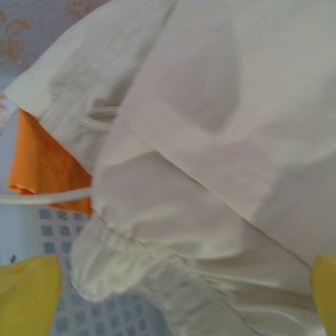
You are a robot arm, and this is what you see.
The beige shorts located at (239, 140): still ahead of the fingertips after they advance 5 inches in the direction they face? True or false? False.
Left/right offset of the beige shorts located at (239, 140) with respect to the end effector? 2.4 centimeters to the right.
